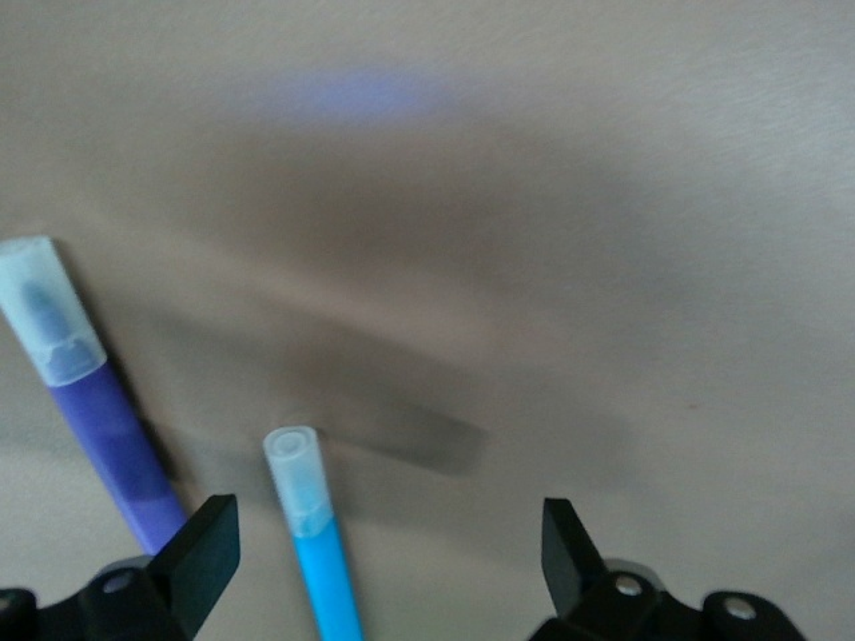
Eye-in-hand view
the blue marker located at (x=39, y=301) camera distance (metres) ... 0.13
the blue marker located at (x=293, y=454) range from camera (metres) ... 0.16
